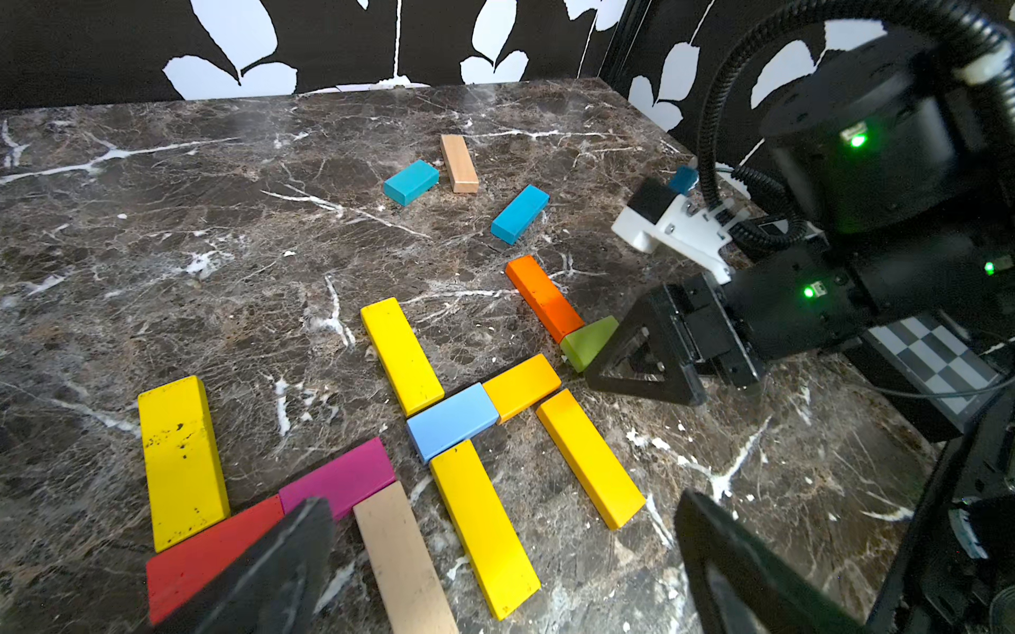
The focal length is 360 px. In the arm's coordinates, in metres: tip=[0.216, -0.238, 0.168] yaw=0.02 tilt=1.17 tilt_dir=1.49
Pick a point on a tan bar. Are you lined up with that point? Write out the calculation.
Tan bar: at (403, 555)
Going straight down, the gripper lands at: (441, 569)
Offset right in the image ≈ -0.024 m
Offset up in the image ≈ 0.005 m
Image right, in the arm's axes = (cos(yaw), sin(yaw)) = (cos(0.02), sin(0.02)) = (1.000, 0.020)
Image up, in the arm's axes = (-sin(yaw), cos(yaw)) = (-0.020, 1.000)
Move = offset right · image right + offset up · image up = -0.024 · (1.000, 0.020) + 0.005 · (-0.020, 1.000) = (-0.024, 0.005) m
New position = tip + move = (0.216, -0.238) + (-0.024, 0.005) = (0.192, -0.233) m
Length of the move = √((-0.024)² + 0.005²) = 0.025 m
Lined up (within 0.02 m)? 0.025 ≥ 0.02, so no
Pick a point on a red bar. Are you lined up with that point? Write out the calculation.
Red bar: at (203, 555)
Going straight down, the gripper lands at: (441, 569)
Offset right in the image ≈ -0.123 m
Offset up in the image ≈ 0.002 m
Image right, in the arm's axes = (cos(yaw), sin(yaw)) = (cos(0.02), sin(0.02)) = (1.000, 0.020)
Image up, in the arm's axes = (-sin(yaw), cos(yaw)) = (-0.020, 1.000)
Move = offset right · image right + offset up · image up = -0.123 · (1.000, 0.020) + 0.002 · (-0.020, 1.000) = (-0.123, 0.000) m
New position = tip + move = (0.216, -0.238) + (-0.123, 0.000) = (0.093, -0.238) m
Length of the move = √((-0.123)² + 0.000²) = 0.123 m
Lined up (within 0.02 m)? 0.123 ≥ 0.02, so no
